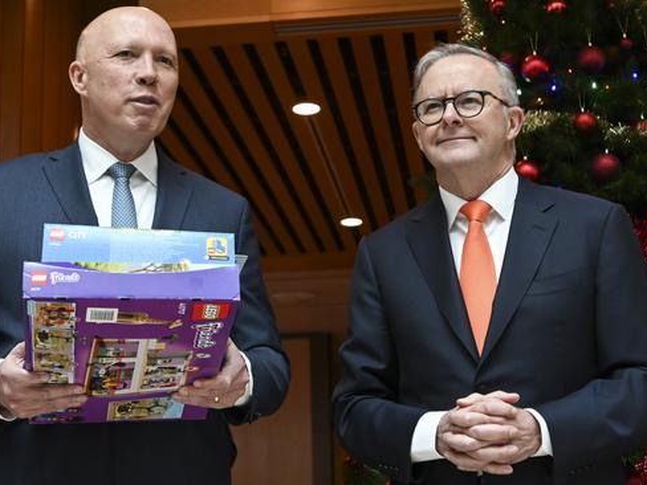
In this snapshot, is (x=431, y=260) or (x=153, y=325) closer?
(x=153, y=325)

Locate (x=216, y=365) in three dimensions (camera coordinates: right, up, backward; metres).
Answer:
(-0.19, -0.22, -2.09)

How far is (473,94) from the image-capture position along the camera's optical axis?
2.64m

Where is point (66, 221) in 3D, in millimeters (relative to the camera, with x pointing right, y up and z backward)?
(-525, 42, -2403)

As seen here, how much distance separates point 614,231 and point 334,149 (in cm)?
595

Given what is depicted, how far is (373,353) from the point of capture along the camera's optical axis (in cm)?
257

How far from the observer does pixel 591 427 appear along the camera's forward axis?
2261 mm

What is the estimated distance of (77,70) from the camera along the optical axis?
2.66m

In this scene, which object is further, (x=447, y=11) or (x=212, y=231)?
(x=447, y=11)

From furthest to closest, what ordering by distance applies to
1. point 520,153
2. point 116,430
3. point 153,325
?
point 520,153 → point 116,430 → point 153,325

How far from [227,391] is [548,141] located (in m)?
1.89

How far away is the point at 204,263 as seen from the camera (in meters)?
2.00

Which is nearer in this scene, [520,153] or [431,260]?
[431,260]

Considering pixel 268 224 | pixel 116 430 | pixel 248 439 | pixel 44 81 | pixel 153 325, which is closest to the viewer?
pixel 153 325

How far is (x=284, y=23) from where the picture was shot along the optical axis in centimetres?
622

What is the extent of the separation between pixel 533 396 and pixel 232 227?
2.39ft

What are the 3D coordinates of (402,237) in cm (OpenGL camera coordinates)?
(18, 1, -267)

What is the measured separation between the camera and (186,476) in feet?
7.64

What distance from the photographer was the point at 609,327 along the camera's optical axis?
2.41 metres

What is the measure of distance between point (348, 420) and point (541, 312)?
0.47 m

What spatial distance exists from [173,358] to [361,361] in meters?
0.65

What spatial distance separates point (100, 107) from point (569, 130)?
176 centimetres

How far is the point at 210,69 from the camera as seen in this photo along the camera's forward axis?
6.94 m
